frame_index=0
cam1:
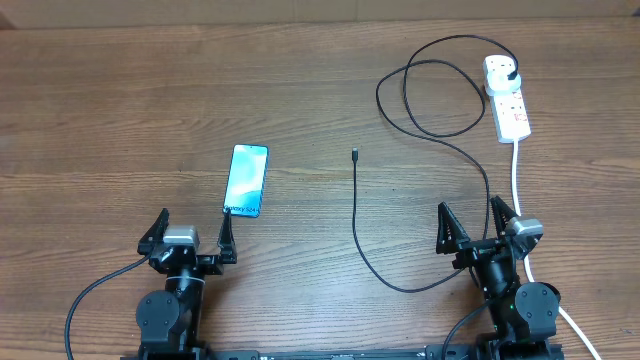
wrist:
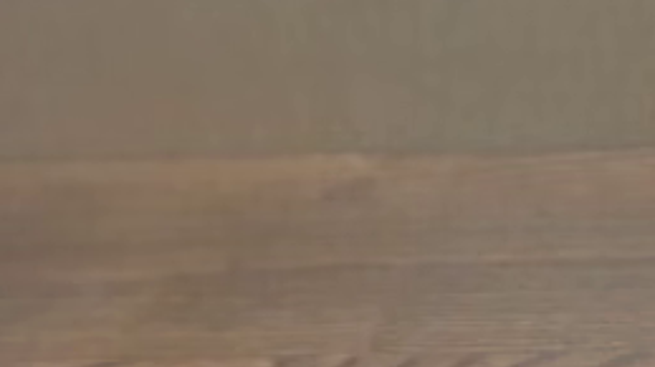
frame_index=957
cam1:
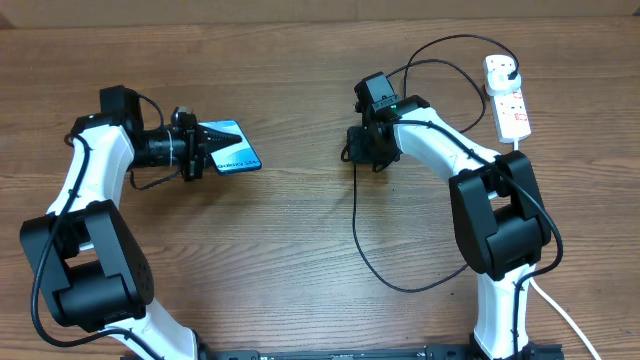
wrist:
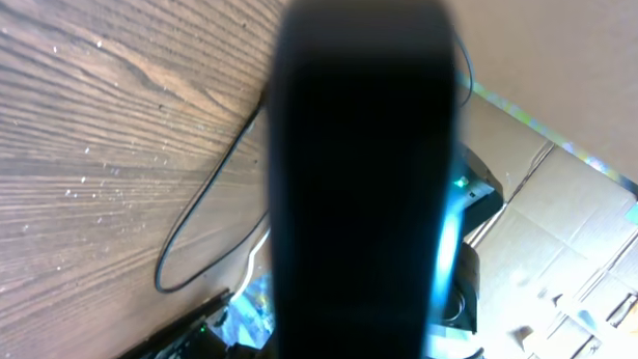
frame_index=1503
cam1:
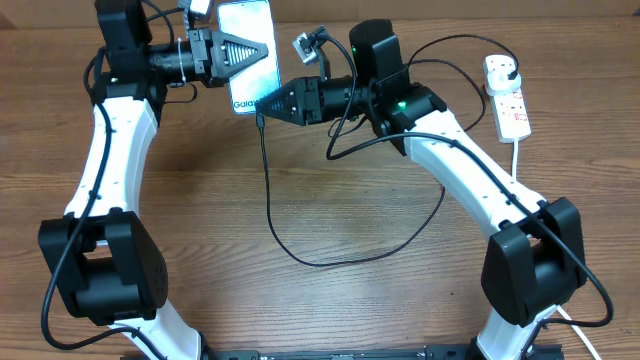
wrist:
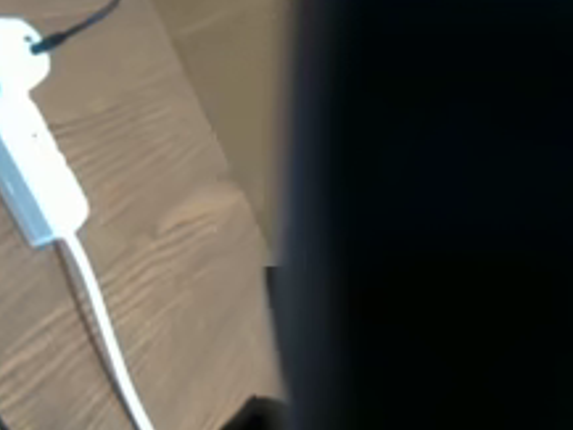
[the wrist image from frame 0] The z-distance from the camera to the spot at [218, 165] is 63.0 cm.
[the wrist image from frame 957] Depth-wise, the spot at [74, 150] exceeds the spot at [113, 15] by 2.9 cm.
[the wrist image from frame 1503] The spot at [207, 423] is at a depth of 76.5 cm.
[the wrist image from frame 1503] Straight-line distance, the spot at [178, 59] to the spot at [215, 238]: 23.4 cm.
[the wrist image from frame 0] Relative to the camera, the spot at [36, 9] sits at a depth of 62.8 cm.
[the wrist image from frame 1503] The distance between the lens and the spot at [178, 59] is 102.9 cm.
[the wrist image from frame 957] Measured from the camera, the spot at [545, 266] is 94.1 cm away.
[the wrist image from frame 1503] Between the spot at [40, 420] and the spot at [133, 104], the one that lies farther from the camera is the spot at [133, 104].
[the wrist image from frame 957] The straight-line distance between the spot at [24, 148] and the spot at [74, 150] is 2.5 cm.
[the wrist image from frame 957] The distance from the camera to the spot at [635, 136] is 67.2 cm.
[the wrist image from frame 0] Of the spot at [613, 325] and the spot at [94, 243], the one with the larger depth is the spot at [94, 243].
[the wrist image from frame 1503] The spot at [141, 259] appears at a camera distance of 76.7 cm.
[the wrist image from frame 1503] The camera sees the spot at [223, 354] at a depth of 84.7 cm.
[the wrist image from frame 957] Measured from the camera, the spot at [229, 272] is 64.2 cm away.
